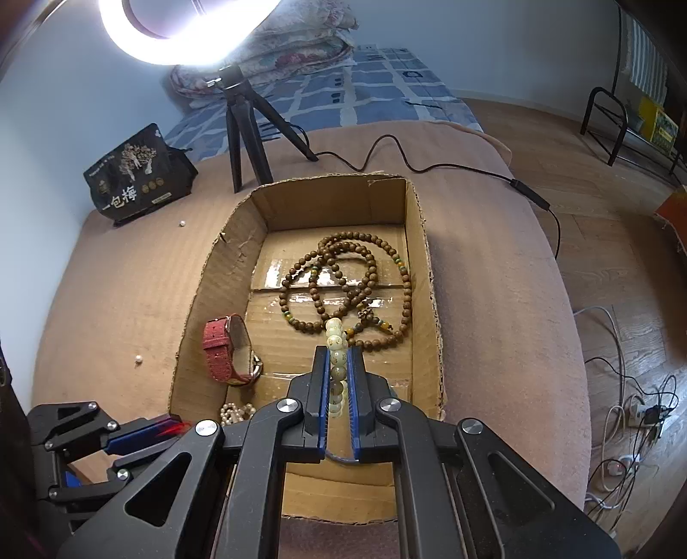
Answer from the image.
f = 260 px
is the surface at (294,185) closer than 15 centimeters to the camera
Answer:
no
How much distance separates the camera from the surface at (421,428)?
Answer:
about 6.5 centimeters
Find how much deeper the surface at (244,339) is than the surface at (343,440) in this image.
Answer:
about 4.9 centimeters
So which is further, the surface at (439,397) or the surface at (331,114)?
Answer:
the surface at (331,114)
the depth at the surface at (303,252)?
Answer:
about 26.2 centimeters
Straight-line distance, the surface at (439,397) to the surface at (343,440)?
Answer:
about 8.5 centimeters
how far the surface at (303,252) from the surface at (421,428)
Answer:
about 21.9 centimeters
